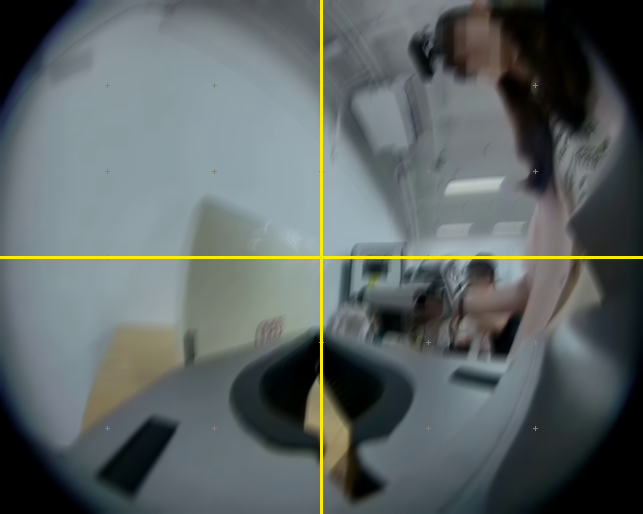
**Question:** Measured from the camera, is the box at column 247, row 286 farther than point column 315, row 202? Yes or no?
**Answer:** No.

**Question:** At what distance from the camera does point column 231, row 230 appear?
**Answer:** 0.151m.

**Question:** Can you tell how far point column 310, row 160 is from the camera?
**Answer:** 0.943m.

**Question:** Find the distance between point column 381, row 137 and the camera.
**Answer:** 1.573m.

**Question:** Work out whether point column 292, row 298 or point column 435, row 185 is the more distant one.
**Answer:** Point column 435, row 185.

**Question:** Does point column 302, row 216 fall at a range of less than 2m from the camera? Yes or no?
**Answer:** Yes.

